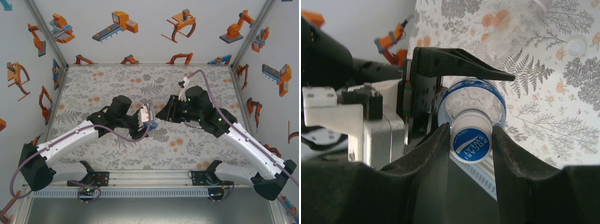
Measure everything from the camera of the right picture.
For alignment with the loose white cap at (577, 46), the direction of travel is right.
